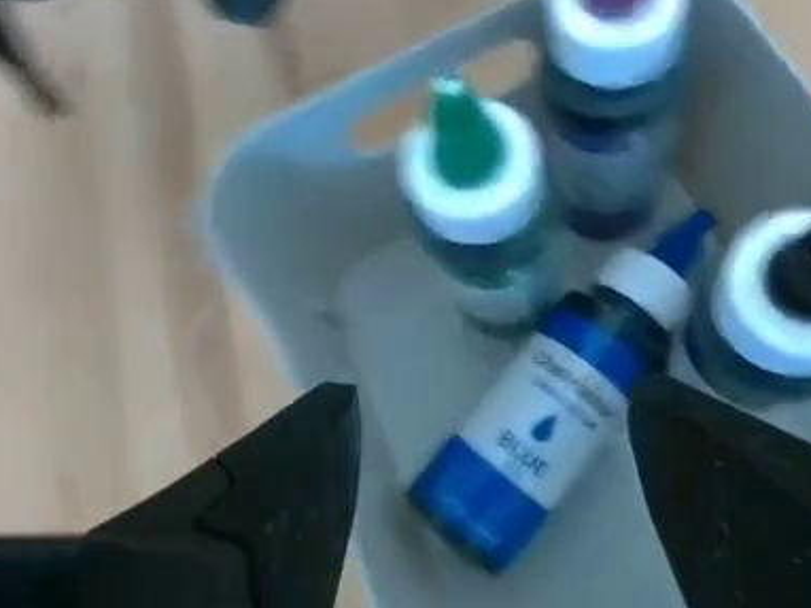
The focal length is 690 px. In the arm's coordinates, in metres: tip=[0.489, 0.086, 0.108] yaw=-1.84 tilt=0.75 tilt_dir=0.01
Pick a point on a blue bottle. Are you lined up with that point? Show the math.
Blue bottle: pixel (553, 421)
Going straight down, the gripper lands at: (542, 446)
Offset right in the picture: about 0.003 m
Offset up in the picture: about 0.006 m
Picture right, in the arm's axes = (cos(yaw), sin(yaw)) = (cos(-1.84), sin(-1.84)) = (-0.266, -0.964)
Picture up, in the arm's axes = (-sin(yaw), cos(yaw)) = (0.964, -0.266)
Move = offset right * picture right + offset up * picture up = 0.003 * (-0.266, -0.964) + 0.006 * (0.964, -0.266) = (0.005, -0.004) m
New position = tip + move = (0.489, 0.086) + (0.005, -0.004) = (0.494, 0.082) m
Length of the move = sqrt(0.005^2 + (-0.004)^2) = 0.006 m
Lined up (within 0.02 m)? 0.006 < 0.02, so yes
